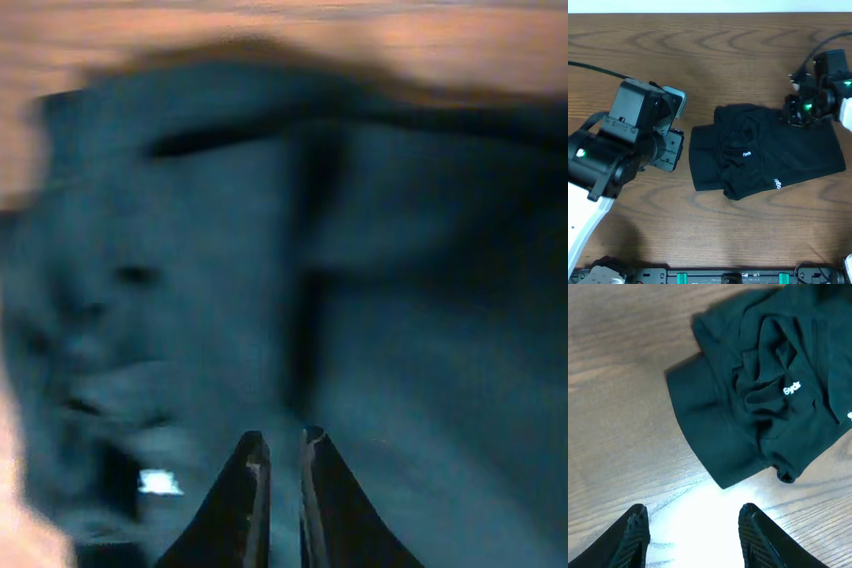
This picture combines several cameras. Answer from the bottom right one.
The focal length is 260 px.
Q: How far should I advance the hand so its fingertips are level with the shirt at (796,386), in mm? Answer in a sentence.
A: To be level with the shirt at (796,386), the gripper must still advance 244mm.
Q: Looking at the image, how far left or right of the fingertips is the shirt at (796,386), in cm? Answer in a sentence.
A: In the left-right direction, the shirt at (796,386) is displaced from the claw by 12.9cm to the right.
